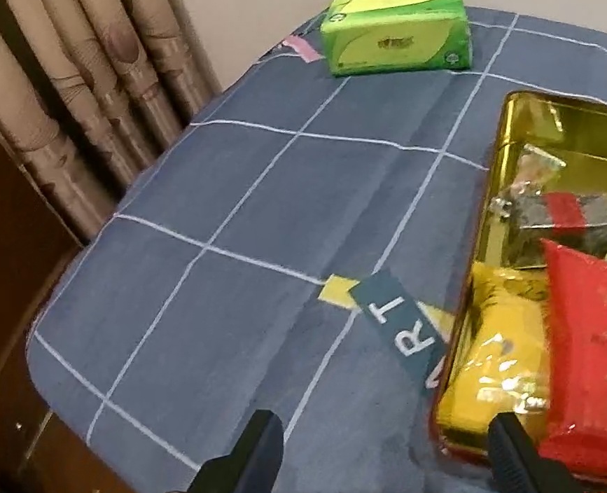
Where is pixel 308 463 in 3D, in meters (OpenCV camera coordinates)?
(-0.001, 0.103, 0.189)

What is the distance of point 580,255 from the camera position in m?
0.17

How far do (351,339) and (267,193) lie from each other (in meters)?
0.14

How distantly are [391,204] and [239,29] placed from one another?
615mm

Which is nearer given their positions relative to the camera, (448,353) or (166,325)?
(448,353)

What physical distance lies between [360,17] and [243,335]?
11.64 inches

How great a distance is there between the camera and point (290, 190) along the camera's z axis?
12.45 inches

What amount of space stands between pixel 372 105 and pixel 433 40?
8.6cm

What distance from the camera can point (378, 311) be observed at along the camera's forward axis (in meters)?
0.23

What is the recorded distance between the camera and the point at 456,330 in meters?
0.16

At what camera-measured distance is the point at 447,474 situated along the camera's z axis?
0.17m

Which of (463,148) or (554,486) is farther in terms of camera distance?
(463,148)

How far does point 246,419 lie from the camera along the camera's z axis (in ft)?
0.70

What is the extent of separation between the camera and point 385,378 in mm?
206

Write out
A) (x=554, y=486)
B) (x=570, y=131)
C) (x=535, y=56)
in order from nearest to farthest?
1. (x=554, y=486)
2. (x=570, y=131)
3. (x=535, y=56)

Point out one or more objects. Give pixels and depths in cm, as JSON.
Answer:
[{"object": "green tissue pack", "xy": [398, 29], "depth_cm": 35.0}, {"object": "red packet", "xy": [601, 351], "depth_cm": 13.4}, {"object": "grey-and-red bar", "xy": [567, 214], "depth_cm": 19.6}]

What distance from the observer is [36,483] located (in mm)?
794

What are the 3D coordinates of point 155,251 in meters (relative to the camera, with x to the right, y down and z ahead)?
(-0.115, 0.001, 0.320)
